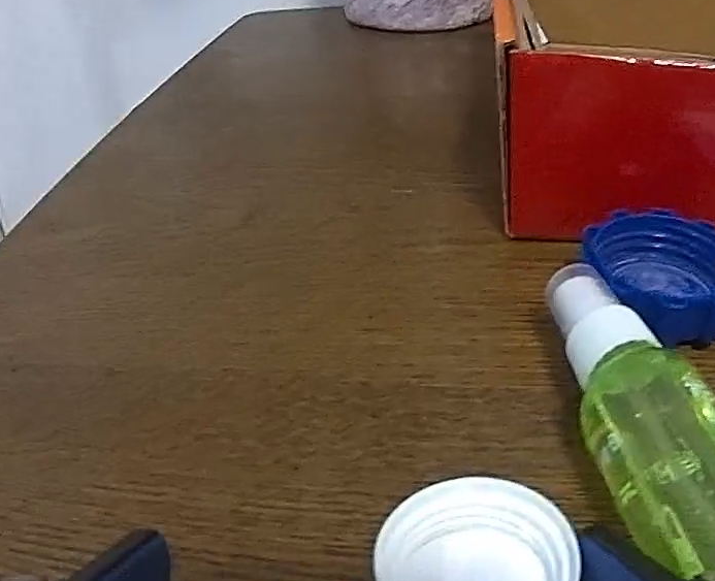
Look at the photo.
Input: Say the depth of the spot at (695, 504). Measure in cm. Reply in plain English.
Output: The distance between the lens and the spot at (695, 504) is 13.2 cm.
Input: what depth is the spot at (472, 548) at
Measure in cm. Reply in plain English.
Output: The distance between the lens and the spot at (472, 548) is 14.5 cm.
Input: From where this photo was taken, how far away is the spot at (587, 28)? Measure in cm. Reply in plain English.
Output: The distance between the lens and the spot at (587, 28) is 43.3 cm.
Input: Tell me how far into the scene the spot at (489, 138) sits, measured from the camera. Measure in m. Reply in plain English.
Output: Relative to the camera, the spot at (489, 138) sits at a depth of 0.347 m.
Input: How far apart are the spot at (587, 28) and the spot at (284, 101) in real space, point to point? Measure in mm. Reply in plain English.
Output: The actual distance between the spot at (587, 28) and the spot at (284, 101) is close to 187 mm.
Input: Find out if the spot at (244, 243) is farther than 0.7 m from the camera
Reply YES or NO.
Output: NO
